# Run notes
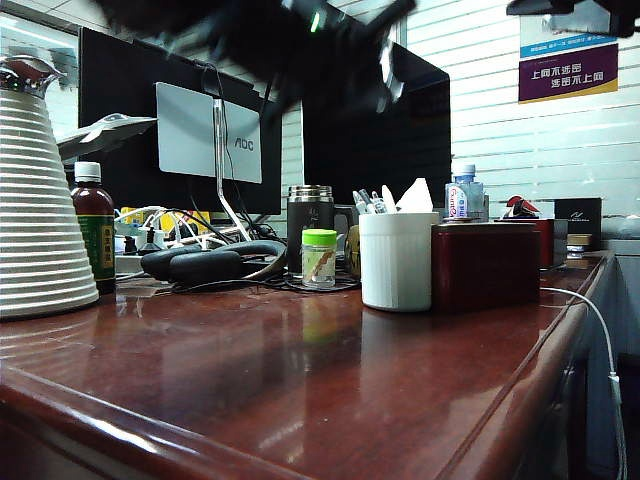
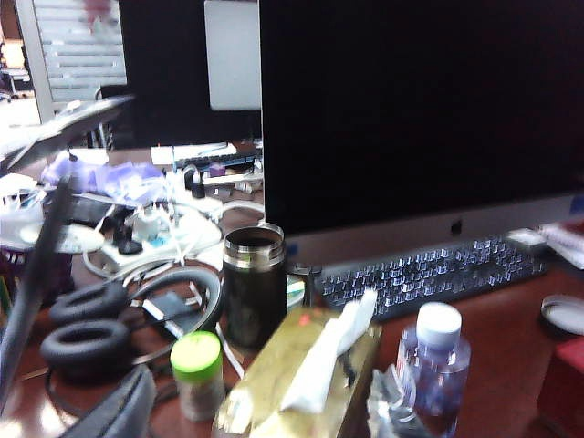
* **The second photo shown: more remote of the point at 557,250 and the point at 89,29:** The point at 89,29
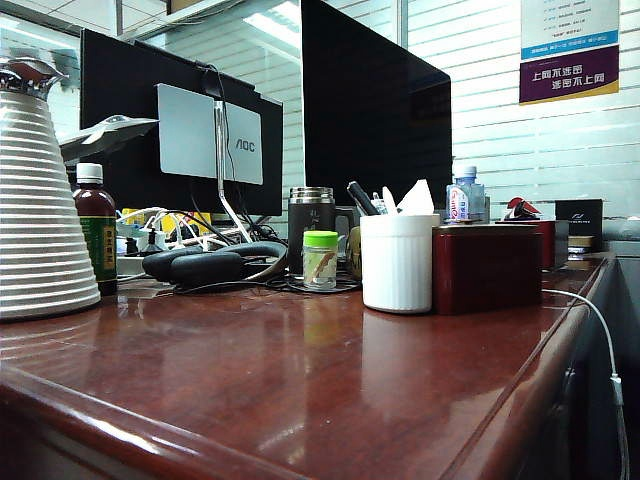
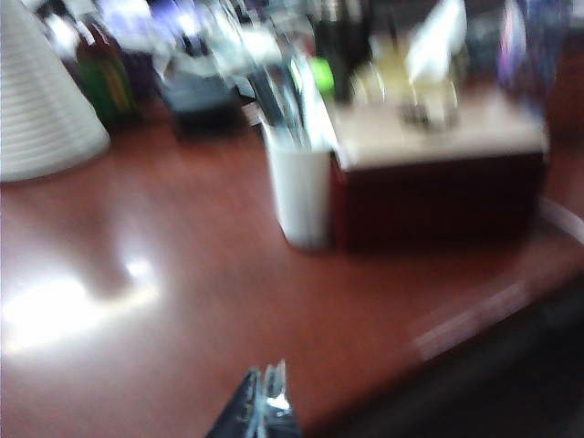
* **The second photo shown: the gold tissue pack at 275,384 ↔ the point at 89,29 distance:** 247cm
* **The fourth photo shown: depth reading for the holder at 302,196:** 32cm
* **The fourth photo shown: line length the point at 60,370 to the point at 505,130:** 35cm
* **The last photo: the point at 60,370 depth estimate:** 27cm
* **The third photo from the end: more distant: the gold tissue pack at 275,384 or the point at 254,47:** The point at 254,47
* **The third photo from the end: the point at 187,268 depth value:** 64cm
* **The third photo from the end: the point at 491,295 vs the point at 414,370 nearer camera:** The point at 414,370
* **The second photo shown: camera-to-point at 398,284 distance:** 67cm
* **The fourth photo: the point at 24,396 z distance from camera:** 26cm
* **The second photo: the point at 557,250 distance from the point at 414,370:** 61cm
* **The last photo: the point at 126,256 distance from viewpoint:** 37cm
